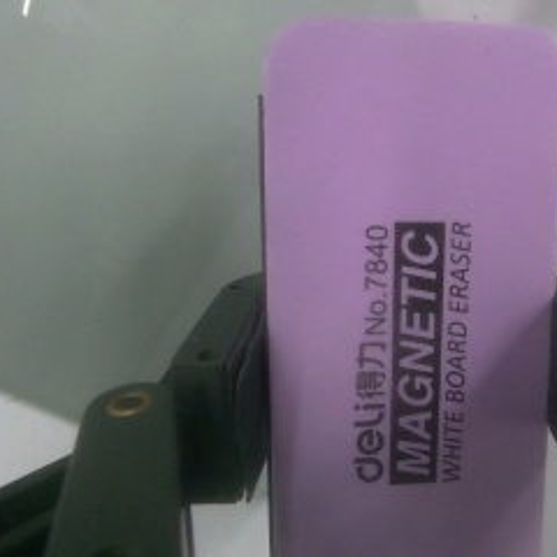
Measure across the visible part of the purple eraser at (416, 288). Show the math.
Actual size: about 4.8 cm
Edge pixels: (268, 288), (553, 288)
Apparent size = 553 - 268 = 285 px
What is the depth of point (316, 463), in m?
0.086
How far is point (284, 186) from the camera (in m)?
0.080
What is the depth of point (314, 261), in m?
0.083
